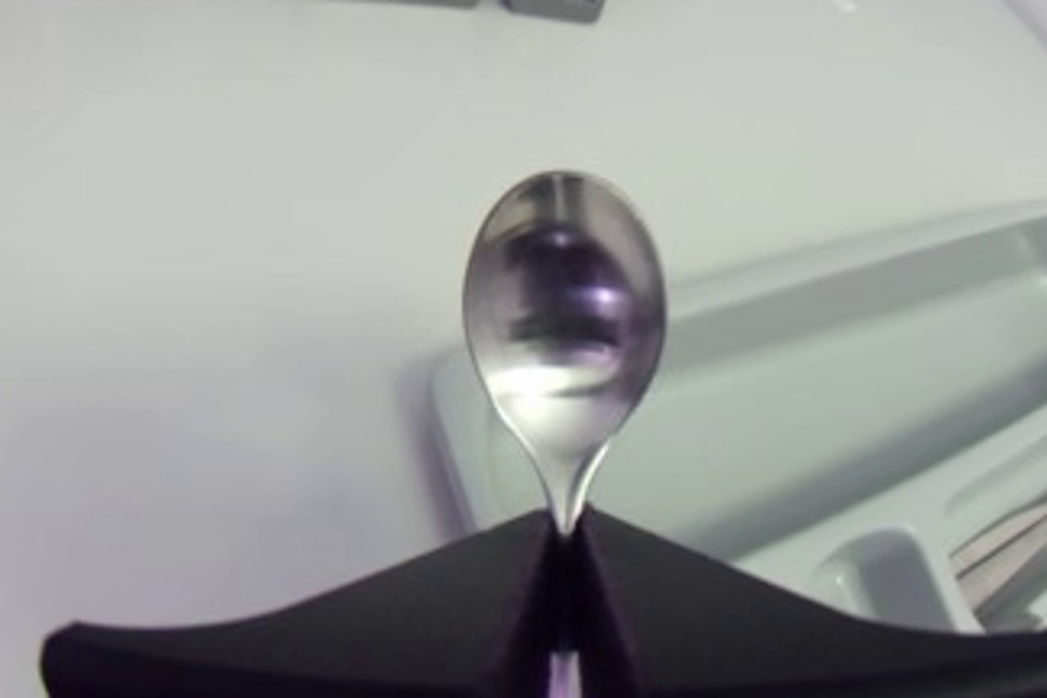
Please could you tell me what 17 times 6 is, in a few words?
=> It is 102.
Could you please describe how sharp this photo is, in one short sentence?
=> The photo is rather soft and slightly blurry overall.
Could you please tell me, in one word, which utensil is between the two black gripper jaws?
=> Spoon
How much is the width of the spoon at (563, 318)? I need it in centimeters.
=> 2.5
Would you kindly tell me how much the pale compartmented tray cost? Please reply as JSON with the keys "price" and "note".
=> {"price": null, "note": "The photo doesn't show what the tray cost, so I can't tell."}
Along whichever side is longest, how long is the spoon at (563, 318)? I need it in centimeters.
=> 4.8
